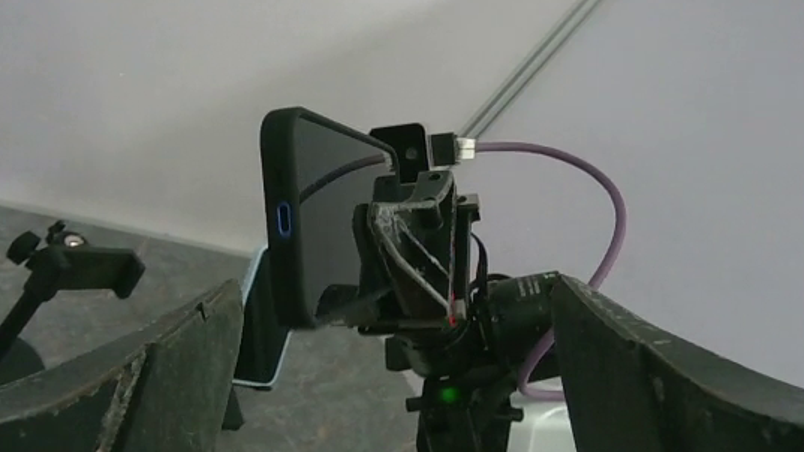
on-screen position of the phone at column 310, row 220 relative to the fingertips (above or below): Above.
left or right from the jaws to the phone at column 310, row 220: Left.
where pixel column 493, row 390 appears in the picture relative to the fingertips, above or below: Below.
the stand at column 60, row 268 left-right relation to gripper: Left.
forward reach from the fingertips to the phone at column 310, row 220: 4.2 cm.
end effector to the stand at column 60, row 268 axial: 15.3 cm.
